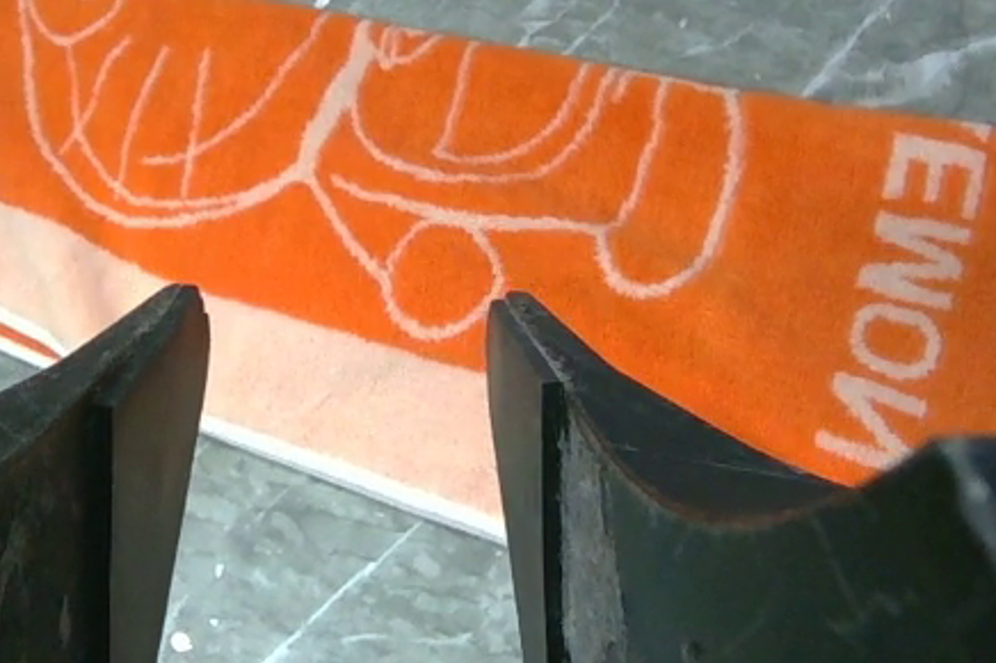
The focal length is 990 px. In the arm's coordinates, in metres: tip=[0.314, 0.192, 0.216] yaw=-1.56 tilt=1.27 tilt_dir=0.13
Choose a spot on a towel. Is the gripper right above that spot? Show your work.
Towel: pixel (19, 136)
Where the gripper would land: (586, 458)
Gap right in the picture: about -0.245 m
Gap up in the picture: about 0.150 m
Picture right, in the arm's axes = (cos(yaw), sin(yaw)) = (cos(-1.56), sin(-1.56)) = (0.011, -1.000)
Picture up, in the arm's axes = (-sin(yaw), cos(yaw)) = (1.000, 0.011)
Move = gap right * picture right + gap up * picture up = -0.245 * (0.011, -1.000) + 0.150 * (1.000, 0.011) = (0.147, 0.247) m
New position = tip + move = (0.314, 0.192) + (0.147, 0.247) = (0.461, 0.439) m
Length of the move = sqrt(0.147^2 + 0.247^2) = 0.287 m
Lined up (within 0.02 m)? 0.287 >= 0.02, so no
